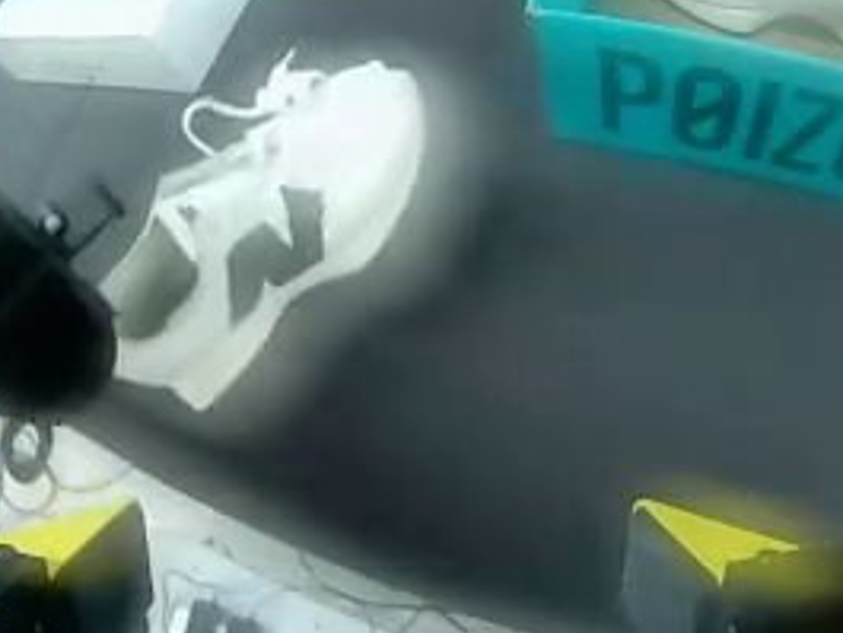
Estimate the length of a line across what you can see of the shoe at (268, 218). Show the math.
Physical size: about 25.3 cm
Endpoints: (182, 400), (336, 75)
Size in the image = sqrt((336 - 182)^2 + (400 - 75)^2) = 360 px
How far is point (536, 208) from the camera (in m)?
0.550
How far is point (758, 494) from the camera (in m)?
0.417
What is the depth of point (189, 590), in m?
1.167
